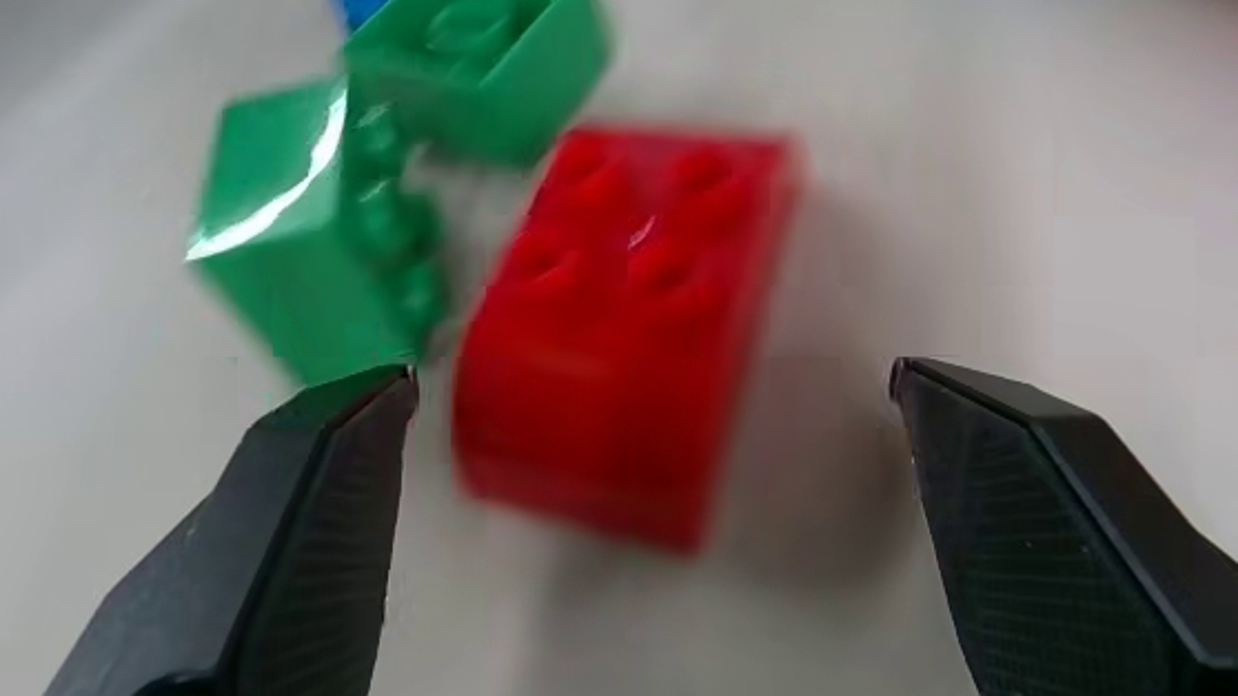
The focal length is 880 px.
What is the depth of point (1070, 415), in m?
0.076
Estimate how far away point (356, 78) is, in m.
0.150
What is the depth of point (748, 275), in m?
0.105
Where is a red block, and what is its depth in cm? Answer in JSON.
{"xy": [611, 338], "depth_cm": 9.9}
